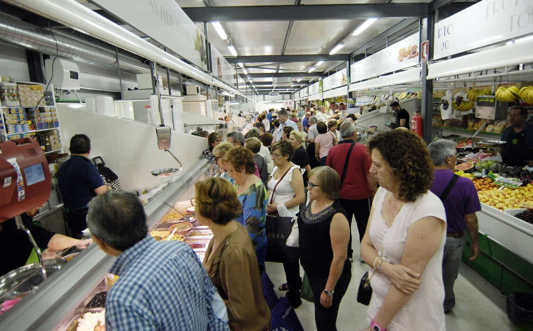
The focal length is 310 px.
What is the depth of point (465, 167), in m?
4.992
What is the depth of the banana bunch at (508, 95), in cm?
473.0
